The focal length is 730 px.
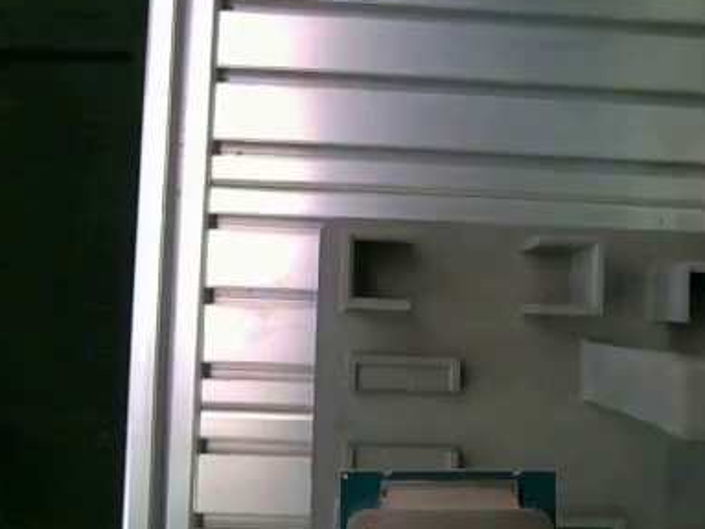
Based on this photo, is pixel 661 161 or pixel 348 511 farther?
pixel 661 161

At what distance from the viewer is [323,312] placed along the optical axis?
0.389 metres

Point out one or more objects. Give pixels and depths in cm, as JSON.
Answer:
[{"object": "slatted aluminium table", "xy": [462, 15], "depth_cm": 40.3}]

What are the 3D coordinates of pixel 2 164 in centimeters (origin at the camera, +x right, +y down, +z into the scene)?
(-59.1, -16.8, 127.8)

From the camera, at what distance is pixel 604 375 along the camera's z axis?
34.9 centimetres

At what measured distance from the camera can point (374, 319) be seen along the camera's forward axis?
0.388 meters

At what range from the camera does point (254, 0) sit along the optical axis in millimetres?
409

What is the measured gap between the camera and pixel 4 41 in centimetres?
128.2

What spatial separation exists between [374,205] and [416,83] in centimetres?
7.2

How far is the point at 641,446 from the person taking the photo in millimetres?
381

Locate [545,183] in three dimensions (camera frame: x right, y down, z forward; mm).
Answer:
(106, -44, 397)

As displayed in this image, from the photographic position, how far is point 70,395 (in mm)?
1253

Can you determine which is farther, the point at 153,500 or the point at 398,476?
the point at 153,500

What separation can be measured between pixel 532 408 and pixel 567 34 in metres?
0.207

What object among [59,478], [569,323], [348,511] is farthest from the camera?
[59,478]

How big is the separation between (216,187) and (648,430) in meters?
0.268

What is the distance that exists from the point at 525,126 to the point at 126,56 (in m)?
1.041

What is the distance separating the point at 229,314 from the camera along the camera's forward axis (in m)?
0.398
